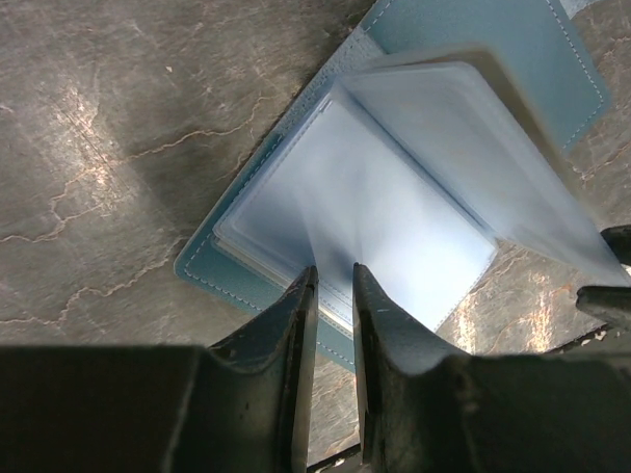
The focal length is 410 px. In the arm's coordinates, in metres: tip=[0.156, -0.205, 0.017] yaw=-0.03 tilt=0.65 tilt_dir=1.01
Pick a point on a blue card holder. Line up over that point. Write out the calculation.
Blue card holder: at (511, 15)
Going straight down, the gripper lands at: (333, 278)
Gap right in the picture ≈ 0.072 m
Gap up in the picture ≈ 0.092 m
Picture right, in the arm's axes = (cos(yaw), sin(yaw)) = (cos(-0.03), sin(-0.03)) = (1.000, -0.030)
Picture up, in the arm's axes = (-sin(yaw), cos(yaw)) = (0.030, 1.000)
Move = gap right · picture right + gap up · picture up = 0.072 · (1.000, -0.030) + 0.092 · (0.030, 1.000) = (0.075, 0.090) m
Goal = tip + move = (0.156, -0.205) + (0.075, 0.090) = (0.231, -0.115) m
Length of the move = √(0.075² + 0.090²) = 0.117 m
Lined up before the move (within 0.02 m)? 0.117 ≥ 0.02, so no
